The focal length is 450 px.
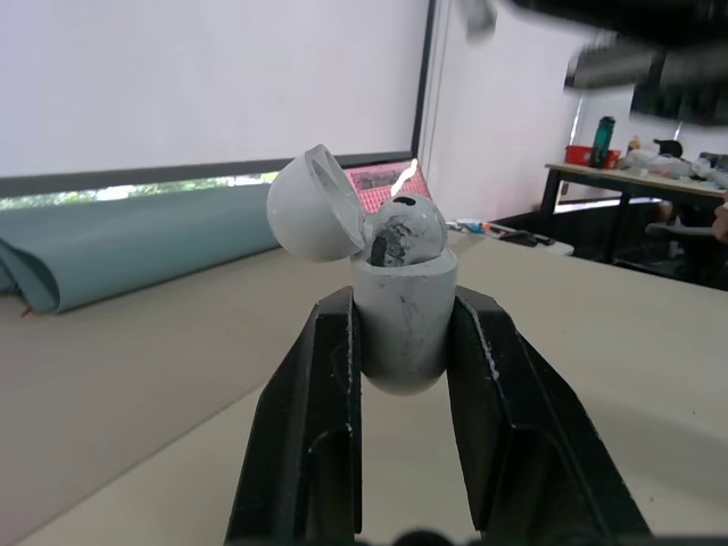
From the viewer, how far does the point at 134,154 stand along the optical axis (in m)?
0.74

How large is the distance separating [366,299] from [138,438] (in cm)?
21.1

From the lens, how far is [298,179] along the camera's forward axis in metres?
0.08

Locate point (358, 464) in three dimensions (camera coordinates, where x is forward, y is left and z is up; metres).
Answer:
(0.064, 0.001, -0.028)

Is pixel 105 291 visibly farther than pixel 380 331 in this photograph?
Yes

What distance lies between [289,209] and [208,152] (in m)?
0.85

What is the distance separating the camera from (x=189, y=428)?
0.24 m

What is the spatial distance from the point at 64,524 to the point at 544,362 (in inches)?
8.35

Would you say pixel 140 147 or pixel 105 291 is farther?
pixel 140 147

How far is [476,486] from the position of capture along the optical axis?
0.07 m

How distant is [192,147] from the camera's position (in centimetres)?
82.3

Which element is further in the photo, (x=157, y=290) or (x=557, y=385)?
(x=157, y=290)

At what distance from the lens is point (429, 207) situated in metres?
0.08

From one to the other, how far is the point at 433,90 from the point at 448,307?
1.34m

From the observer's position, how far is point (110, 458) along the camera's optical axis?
219mm

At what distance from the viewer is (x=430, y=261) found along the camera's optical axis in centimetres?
8.2

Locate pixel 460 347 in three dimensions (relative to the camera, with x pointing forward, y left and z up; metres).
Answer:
(0.080, -0.017, -0.014)

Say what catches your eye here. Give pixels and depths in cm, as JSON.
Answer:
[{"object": "white earbud case", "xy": [400, 312], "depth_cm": 7.9}]
